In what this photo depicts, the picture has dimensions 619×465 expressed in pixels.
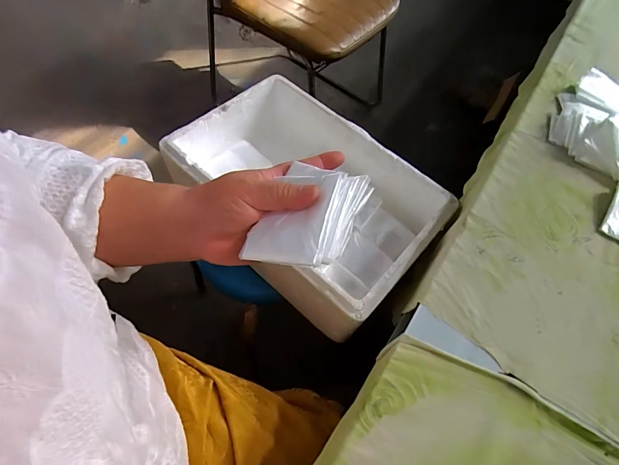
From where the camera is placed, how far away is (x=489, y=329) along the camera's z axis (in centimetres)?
38.3

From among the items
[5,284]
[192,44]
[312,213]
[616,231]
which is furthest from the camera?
[192,44]

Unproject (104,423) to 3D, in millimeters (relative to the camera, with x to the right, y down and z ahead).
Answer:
(-119, 110, 202)

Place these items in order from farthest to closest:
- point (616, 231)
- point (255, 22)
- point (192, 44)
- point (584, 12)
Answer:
1. point (192, 44)
2. point (255, 22)
3. point (584, 12)
4. point (616, 231)

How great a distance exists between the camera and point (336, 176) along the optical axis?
29.8 cm

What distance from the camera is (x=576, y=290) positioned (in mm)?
410

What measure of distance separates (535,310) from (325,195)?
0.289 meters

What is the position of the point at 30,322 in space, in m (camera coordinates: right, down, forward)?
(-0.142, 0.046, 0.178)

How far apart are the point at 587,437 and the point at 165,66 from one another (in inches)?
69.35

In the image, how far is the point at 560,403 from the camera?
34.9 centimetres

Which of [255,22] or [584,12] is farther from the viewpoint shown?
[255,22]

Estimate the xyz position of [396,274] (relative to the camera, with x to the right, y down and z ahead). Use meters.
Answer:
(0.117, 0.057, 0.472)

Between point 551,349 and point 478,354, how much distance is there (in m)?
0.079

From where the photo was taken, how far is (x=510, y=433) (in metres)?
0.332

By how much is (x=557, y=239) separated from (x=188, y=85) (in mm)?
1514

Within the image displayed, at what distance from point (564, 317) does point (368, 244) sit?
283mm

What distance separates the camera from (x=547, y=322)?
38.9 centimetres

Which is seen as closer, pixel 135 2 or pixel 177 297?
pixel 177 297

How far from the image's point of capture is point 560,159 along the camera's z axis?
0.522 metres

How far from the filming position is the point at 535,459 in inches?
12.74

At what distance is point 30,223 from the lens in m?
0.209

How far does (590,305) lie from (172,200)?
1.527 feet

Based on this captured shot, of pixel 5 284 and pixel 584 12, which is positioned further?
pixel 584 12
